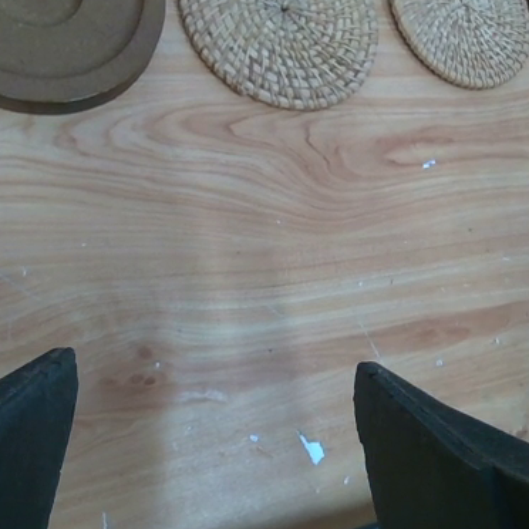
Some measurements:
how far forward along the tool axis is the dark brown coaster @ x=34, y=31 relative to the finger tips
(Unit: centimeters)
14.2

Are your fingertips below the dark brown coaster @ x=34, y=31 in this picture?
yes

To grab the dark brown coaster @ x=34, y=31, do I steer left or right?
left

